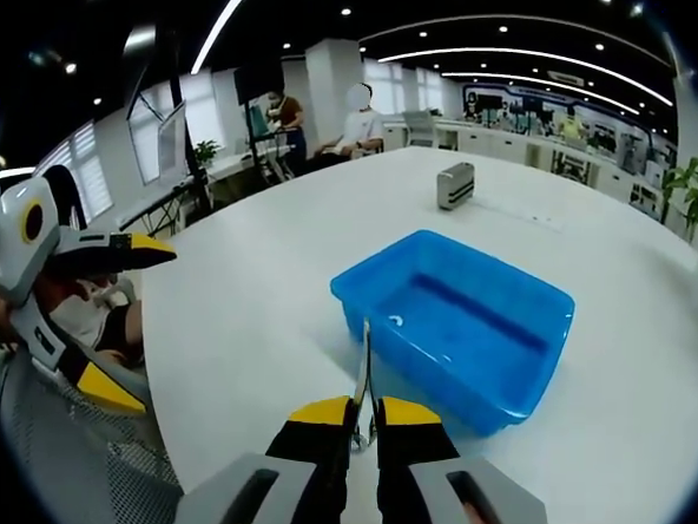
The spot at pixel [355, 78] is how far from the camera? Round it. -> 318 cm.
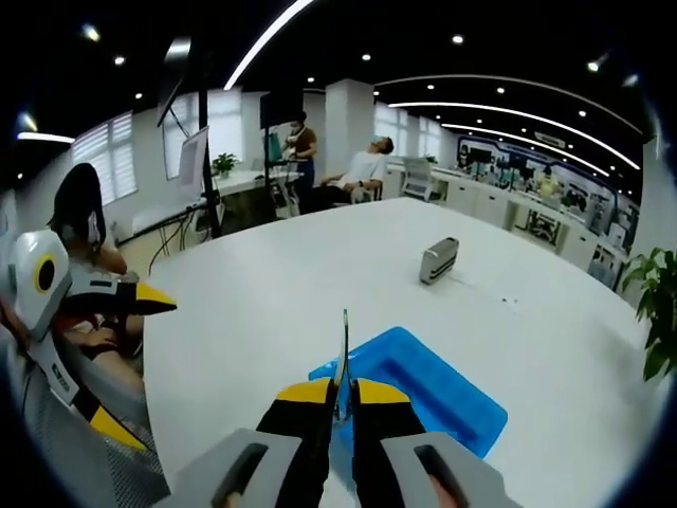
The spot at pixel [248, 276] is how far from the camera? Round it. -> 43 cm.
